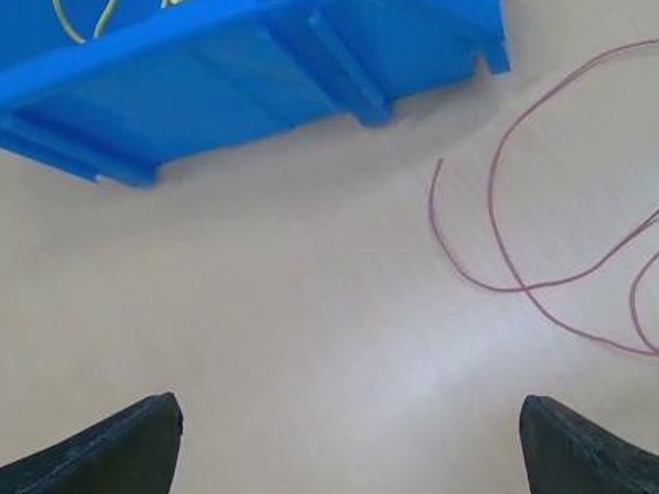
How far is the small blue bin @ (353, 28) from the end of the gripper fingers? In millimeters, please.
147 mm.
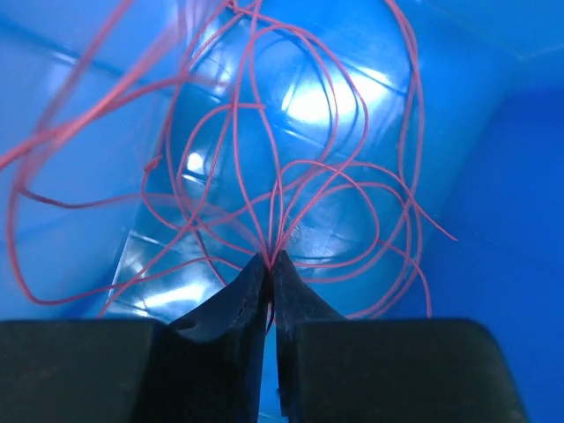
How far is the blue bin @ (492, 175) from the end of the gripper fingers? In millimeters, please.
96 mm.
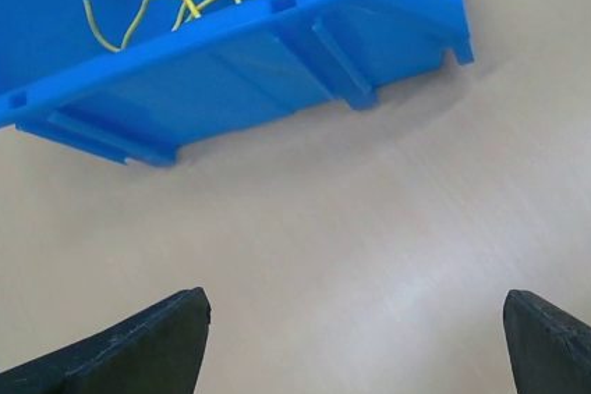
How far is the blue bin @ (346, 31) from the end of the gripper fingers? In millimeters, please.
137 mm.
